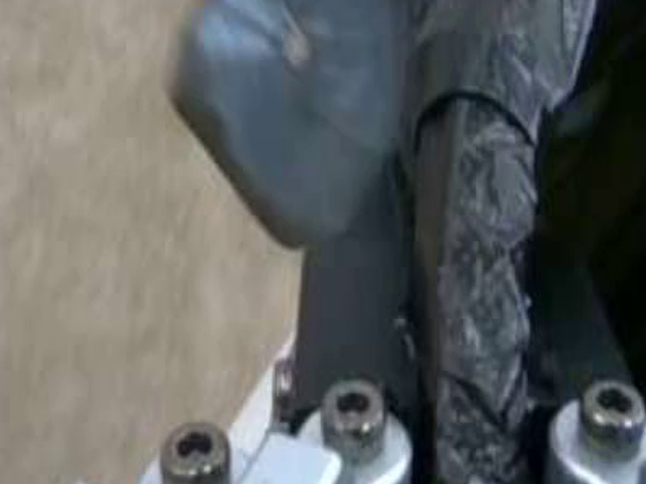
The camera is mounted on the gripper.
- the point at (x=214, y=318) distance from lens (inches): 27
- the point at (x=470, y=198) z distance from camera (inches): 4
- larger camera distance the point at (x=47, y=96) or the point at (x=420, y=292): point at (x=47, y=96)
- distance between the point at (x=117, y=272) and the point at (x=214, y=318) (inches): 3
- camera proximity the point at (x=439, y=343) vs the point at (x=117, y=272): point at (x=439, y=343)
- depth of the point at (x=175, y=319) (inches): 26
